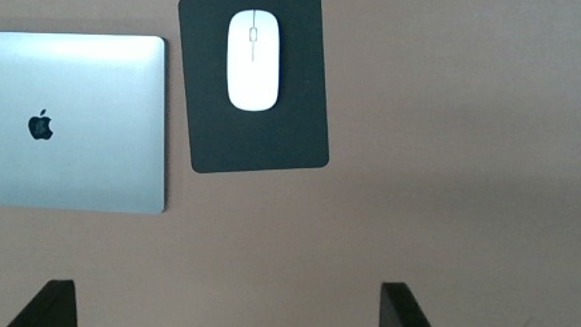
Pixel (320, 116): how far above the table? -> Its height is 0.000 m.
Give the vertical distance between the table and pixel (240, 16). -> It's 0.016 m up.
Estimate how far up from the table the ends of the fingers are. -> I'd estimate 0.452 m.
